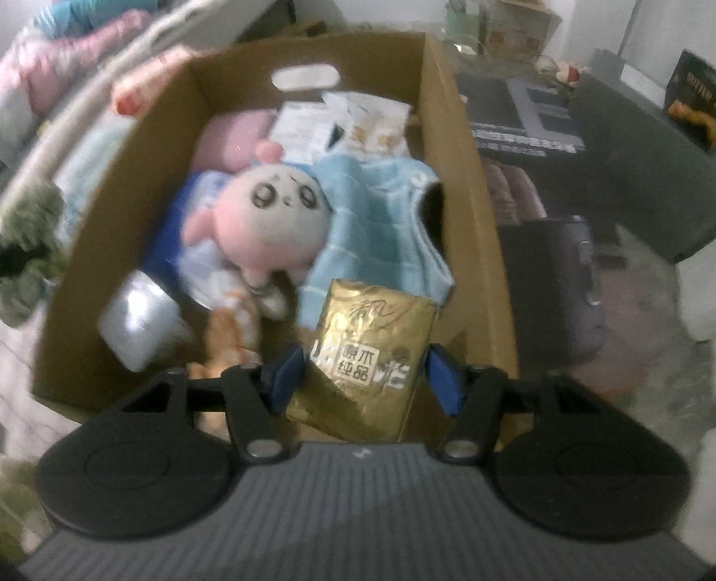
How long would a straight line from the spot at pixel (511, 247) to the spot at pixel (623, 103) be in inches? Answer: 25.6 inches
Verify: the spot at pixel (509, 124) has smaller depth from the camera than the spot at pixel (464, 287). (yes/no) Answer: No
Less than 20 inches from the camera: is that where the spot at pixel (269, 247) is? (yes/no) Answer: Yes
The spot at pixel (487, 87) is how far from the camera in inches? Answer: 19.0 inches
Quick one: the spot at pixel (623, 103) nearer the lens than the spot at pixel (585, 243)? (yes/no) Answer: No
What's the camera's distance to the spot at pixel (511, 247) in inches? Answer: 13.4 inches
